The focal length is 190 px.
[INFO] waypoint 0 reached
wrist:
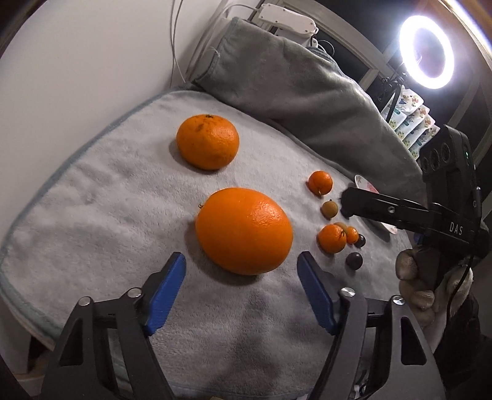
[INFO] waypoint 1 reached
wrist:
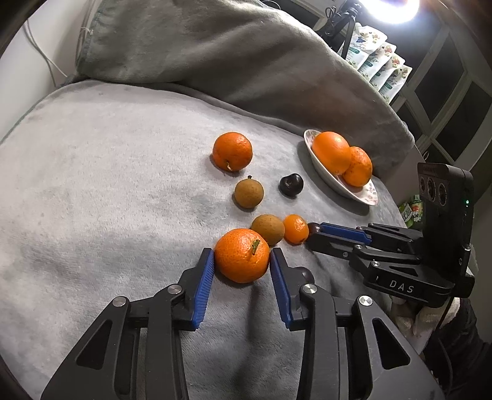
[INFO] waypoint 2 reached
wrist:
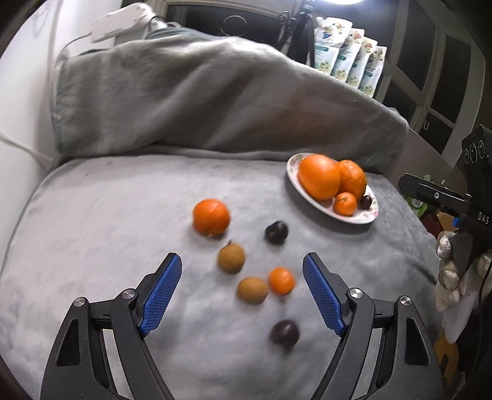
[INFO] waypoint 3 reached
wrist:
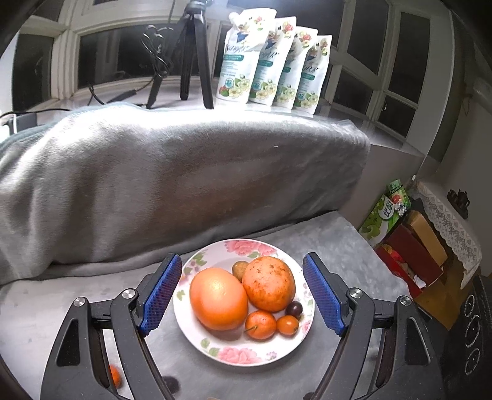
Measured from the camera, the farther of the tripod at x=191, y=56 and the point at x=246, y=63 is the point at x=246, y=63.
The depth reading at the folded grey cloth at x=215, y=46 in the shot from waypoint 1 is 20.6 centimetres.
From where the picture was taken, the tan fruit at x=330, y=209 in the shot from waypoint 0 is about 26.5 centimetres away.
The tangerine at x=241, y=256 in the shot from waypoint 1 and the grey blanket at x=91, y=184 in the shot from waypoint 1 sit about 12.9 centimetres from each other.
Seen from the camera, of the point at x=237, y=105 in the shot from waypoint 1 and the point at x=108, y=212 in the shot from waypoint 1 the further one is the point at x=237, y=105 in the shot from waypoint 1.
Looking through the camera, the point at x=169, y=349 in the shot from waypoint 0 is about 8.8 centimetres away.
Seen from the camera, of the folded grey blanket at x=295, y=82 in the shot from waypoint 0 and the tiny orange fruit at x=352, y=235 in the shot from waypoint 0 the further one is the folded grey blanket.
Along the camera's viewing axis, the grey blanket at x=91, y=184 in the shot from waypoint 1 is 11.6 centimetres out.
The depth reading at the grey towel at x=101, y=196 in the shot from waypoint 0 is 12.7 centimetres.
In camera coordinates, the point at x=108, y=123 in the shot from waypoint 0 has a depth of 18.2 centimetres.
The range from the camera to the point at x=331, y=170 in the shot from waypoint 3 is 32.0 centimetres.
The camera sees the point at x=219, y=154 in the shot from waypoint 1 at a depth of 18.1 centimetres.
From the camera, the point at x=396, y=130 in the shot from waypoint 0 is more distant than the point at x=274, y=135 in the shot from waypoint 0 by 13.0 centimetres.
